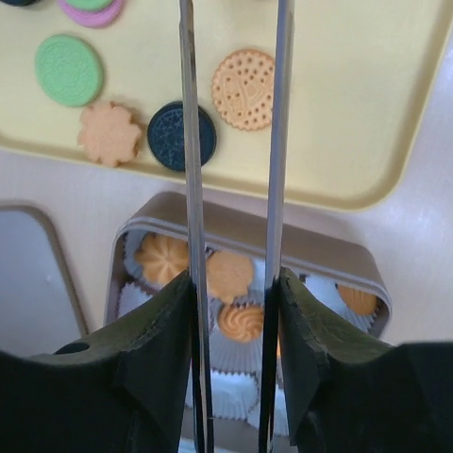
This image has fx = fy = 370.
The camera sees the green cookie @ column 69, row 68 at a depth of 24.2cm.
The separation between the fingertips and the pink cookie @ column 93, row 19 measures 19.2cm.
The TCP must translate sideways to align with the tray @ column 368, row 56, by 7.9cm to the right.
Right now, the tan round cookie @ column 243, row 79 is 14.0cm from the gripper tips.
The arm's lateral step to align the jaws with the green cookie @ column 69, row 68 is 11.2cm to the left.
